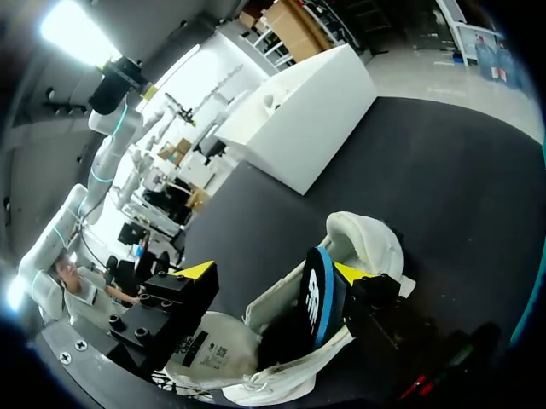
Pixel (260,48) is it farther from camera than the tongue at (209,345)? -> Yes
